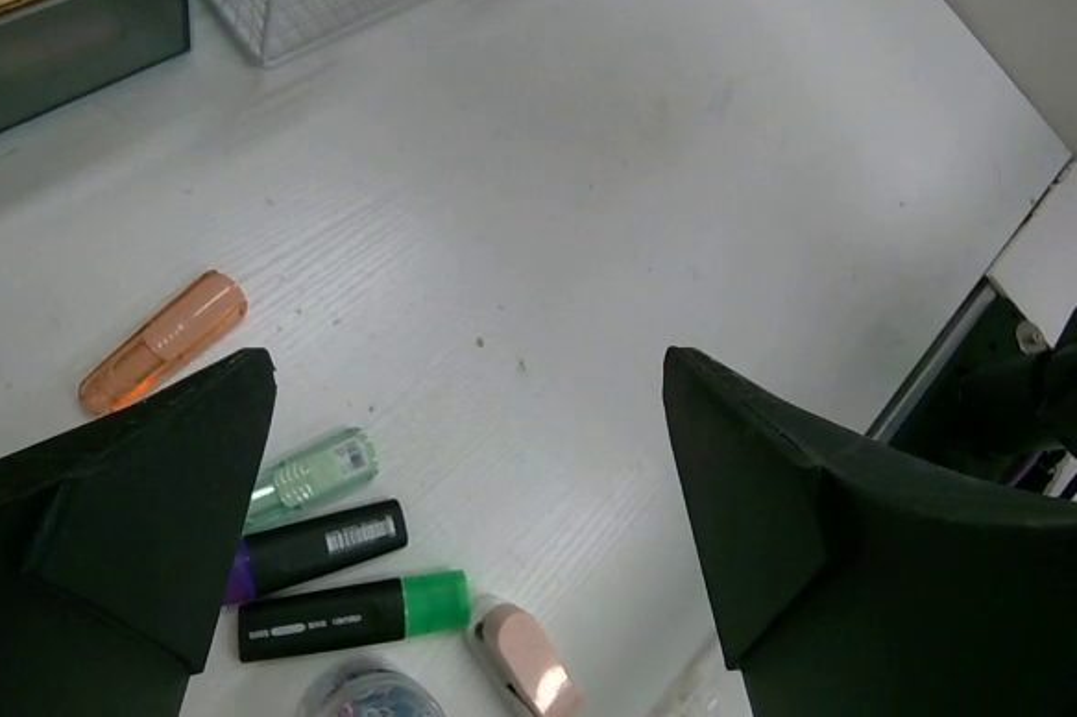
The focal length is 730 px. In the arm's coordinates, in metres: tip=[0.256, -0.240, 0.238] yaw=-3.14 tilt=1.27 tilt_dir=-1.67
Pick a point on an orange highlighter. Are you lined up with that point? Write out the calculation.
Orange highlighter: pixel (209, 309)
Where the gripper would land, going straight down: (333, 471)
Error right in the picture ≈ -0.064 m
Error up in the picture ≈ 0.073 m
Picture right, in the arm's axes = (cos(yaw), sin(yaw)) = (cos(-3.14), sin(-3.14)) = (-1.000, -0.002)
Picture up, in the arm's axes = (-sin(yaw), cos(yaw)) = (0.002, -1.000)
Move = error right × picture right + error up × picture up = -0.064 × (-1.000, -0.002) + 0.073 × (0.002, -1.000) = (0.064, -0.073) m
Target = tip + move = (0.256, -0.240) + (0.064, -0.073) = (0.320, -0.313) m
Length of the move = √(0.064² + (-0.073)²) = 0.097 m
Lined up (within 0.02 m)? 0.097 ≥ 0.02, so no
